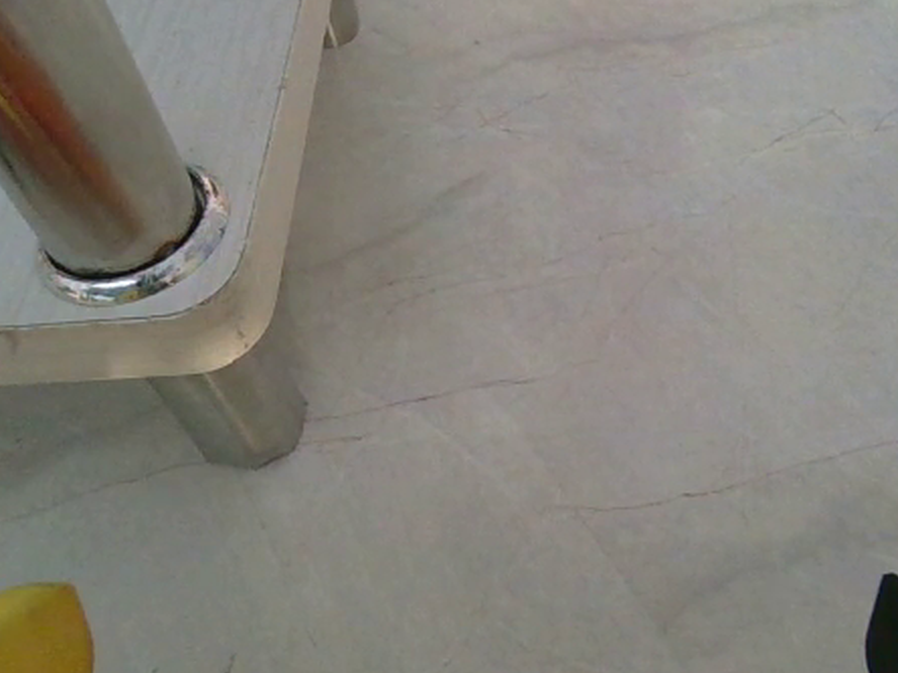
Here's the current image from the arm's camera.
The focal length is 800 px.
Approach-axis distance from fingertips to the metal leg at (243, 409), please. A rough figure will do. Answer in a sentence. Along where the gripper points, the separation between its tips and the metal leg at (243, 409) is 68 mm.
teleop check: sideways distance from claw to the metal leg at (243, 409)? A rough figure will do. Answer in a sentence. Laterally, the metal leg at (243, 409) lies away from the gripper tips by 47 mm to the left.
